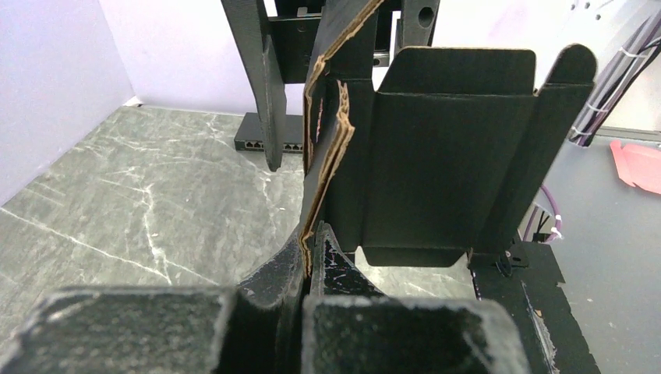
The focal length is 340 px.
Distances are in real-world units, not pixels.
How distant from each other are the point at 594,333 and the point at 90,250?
0.658m

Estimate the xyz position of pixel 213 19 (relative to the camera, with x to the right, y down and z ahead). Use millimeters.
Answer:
(-231, -335, 662)

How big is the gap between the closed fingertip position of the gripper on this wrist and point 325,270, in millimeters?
59

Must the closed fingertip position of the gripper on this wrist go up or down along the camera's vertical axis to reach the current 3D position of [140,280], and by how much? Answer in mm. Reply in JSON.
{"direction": "down", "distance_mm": 100}

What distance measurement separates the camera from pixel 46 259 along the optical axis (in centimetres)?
44.6

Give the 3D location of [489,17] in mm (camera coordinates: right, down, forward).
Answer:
(291, -313, 609)

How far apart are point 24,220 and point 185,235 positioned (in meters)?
0.246

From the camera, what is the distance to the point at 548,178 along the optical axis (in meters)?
0.613

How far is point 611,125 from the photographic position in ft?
2.502

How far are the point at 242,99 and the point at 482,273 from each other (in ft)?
1.997

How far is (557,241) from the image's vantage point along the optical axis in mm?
502

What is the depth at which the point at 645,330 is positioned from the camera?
40.4 centimetres

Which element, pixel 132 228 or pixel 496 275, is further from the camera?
pixel 132 228

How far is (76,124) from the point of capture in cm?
64.1

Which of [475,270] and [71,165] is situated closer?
[475,270]

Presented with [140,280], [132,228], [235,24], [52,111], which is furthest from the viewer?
[52,111]

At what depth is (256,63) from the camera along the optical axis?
0.184 meters

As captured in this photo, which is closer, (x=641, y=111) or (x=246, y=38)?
(x=246, y=38)

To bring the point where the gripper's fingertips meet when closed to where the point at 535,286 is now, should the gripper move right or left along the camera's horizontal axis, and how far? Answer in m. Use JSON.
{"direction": "right", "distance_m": 0.280}

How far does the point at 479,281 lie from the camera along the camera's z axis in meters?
0.448

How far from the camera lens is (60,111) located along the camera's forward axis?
60.2 cm

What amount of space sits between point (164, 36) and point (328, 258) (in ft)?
2.505

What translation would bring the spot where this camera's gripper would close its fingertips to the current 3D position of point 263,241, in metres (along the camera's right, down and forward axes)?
(-0.089, 0.058, 0.334)

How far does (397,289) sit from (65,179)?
56.9 cm

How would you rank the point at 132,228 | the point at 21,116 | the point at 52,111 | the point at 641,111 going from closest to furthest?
the point at 132,228, the point at 21,116, the point at 52,111, the point at 641,111

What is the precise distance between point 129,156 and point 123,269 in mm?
262

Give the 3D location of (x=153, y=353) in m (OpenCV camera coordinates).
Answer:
(-0.016, 0.015, 0.030)
